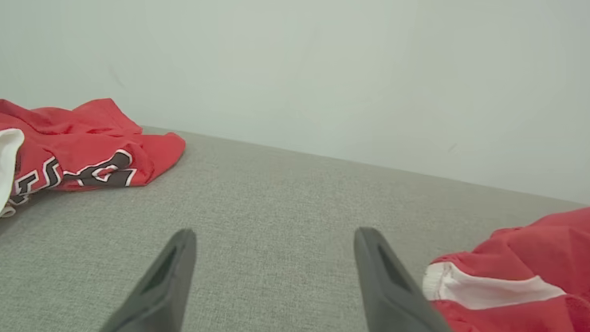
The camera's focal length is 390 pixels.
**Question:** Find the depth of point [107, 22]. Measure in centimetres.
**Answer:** Estimated at 64.5 cm.

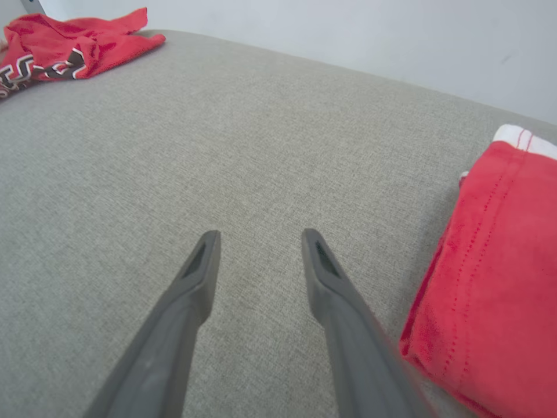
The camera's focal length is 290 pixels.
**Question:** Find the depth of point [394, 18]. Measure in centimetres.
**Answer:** Estimated at 43.2 cm.

